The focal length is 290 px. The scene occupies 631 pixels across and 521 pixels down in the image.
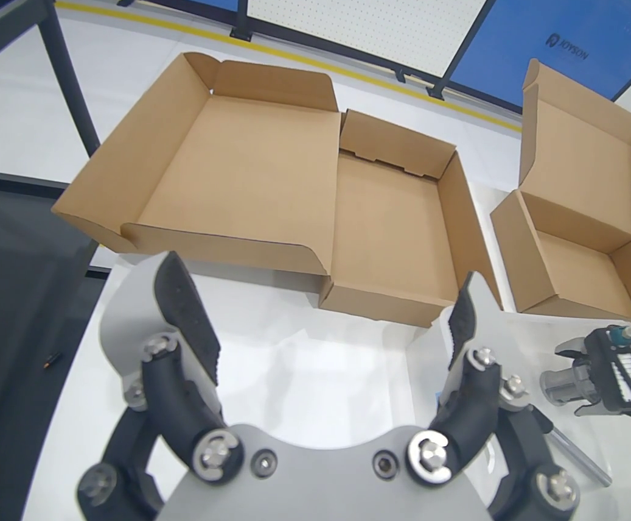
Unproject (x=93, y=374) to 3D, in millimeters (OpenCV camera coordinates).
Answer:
(-202, 103, 258)

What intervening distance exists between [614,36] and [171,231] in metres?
3.14

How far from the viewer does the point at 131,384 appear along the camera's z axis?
81mm

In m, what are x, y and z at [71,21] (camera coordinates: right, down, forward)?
(-1.396, -1.362, 1.544)

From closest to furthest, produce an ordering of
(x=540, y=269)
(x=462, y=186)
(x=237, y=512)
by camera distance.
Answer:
(x=237, y=512) < (x=540, y=269) < (x=462, y=186)

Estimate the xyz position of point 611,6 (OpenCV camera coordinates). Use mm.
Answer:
(1946, -1676, 1600)

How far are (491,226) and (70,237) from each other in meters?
0.78

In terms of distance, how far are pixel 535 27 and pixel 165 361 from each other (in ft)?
9.23

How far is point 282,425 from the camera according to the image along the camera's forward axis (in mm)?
276

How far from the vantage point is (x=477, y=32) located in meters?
1.87

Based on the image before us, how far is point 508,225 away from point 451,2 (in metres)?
2.07

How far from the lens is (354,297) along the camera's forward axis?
12.51 inches

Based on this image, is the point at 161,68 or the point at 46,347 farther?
the point at 161,68

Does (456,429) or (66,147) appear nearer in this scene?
(456,429)

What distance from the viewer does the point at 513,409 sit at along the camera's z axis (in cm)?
7.6

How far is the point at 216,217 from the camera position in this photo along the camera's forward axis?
0.33m

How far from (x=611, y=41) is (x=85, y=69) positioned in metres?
3.37

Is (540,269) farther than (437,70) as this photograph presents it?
No

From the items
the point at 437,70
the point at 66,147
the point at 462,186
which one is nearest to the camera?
the point at 462,186

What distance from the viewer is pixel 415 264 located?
423 mm

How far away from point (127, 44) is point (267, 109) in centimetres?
176.5

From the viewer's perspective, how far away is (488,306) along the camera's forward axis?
0.318 feet

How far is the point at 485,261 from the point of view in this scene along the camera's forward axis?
383 mm
